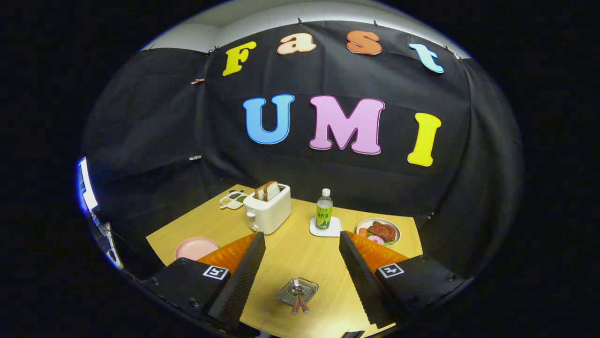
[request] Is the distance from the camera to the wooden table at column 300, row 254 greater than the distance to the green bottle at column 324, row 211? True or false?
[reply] False
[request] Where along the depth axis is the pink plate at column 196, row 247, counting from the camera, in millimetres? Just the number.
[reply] 436
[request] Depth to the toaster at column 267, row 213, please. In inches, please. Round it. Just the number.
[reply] 22
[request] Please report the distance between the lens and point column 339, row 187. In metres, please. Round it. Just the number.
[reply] 0.82
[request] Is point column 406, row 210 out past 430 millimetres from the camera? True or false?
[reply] True
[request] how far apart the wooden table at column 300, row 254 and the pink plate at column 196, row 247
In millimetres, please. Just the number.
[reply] 423
